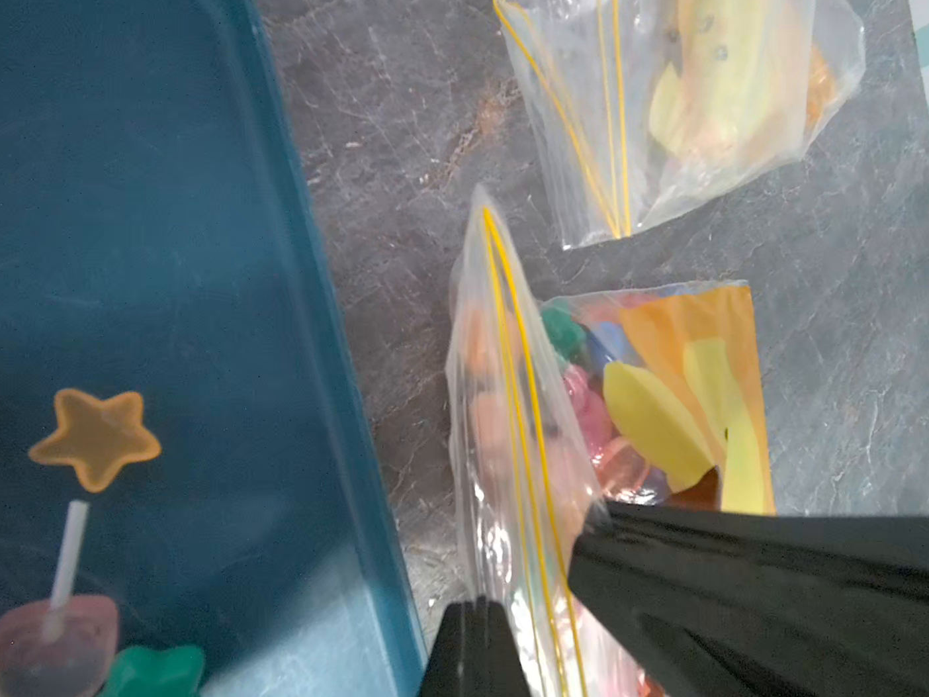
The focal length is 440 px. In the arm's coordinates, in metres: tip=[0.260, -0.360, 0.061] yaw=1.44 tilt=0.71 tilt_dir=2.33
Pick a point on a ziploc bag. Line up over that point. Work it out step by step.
Ziploc bag: pixel (505, 526)
Spot straight below the gripper: (402, 566)
Error right in the picture ~ 0.020 m
Error up in the picture ~ 0.014 m
Picture right, in the arm's axes = (cos(yaw), sin(yaw)) = (cos(1.44), sin(1.44)) = (0.130, 0.991)
Picture up, in the arm's axes = (-sin(yaw), cos(yaw)) = (-0.991, 0.130)
Move = error right * picture right + error up * picture up = 0.020 * (0.130, 0.991) + 0.014 * (-0.991, 0.130) = (-0.011, 0.022) m
Target = tip + move = (0.260, -0.360) + (-0.011, 0.022) = (0.249, -0.338) m
Distance to move = sqrt((-0.011)**2 + 0.022**2) = 0.025 m
Lined up before moving (within 0.02 m)? 0.025 >= 0.02, so no
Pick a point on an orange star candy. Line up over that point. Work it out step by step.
Orange star candy: pixel (100, 441)
Spot straight below the gripper: (402, 566)
Error right in the picture ~ -0.071 m
Error up in the picture ~ 0.037 m
Picture right, in the arm's axes = (cos(yaw), sin(yaw)) = (cos(1.44), sin(1.44)) = (0.130, 0.991)
Picture up, in the arm's axes = (-sin(yaw), cos(yaw)) = (-0.991, 0.130)
Move = error right * picture right + error up * picture up = -0.071 * (0.130, 0.991) + 0.037 * (-0.991, 0.130) = (-0.046, -0.066) m
Target = tip + move = (0.260, -0.360) + (-0.046, -0.066) = (0.214, -0.426) m
Distance to move = sqrt((-0.046)**2 + (-0.066)**2) = 0.080 m
Lined up before moving (within 0.02 m)? 0.080 >= 0.02, so no
